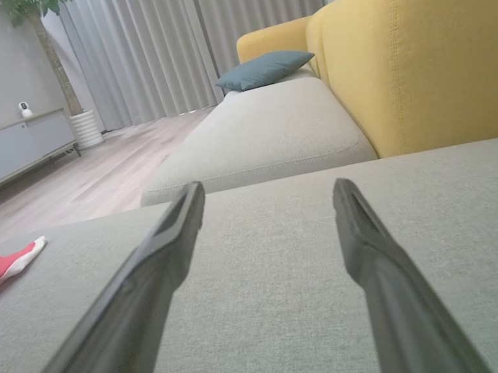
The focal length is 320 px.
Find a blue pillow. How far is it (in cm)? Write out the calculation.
Position in the image: (256, 73)
Opposite edges: (223, 87), (307, 52)
Apparent size = √((307 - 223)² + (87 - 52)²) = 91 px
Actual size ≈ 52.2 cm
Depth = focal length · actual size / apparent size = 320 · 52.2 / 91 = 183.6 cm
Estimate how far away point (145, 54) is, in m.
3.77
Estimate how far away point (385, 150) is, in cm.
66.1
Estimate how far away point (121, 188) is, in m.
1.87
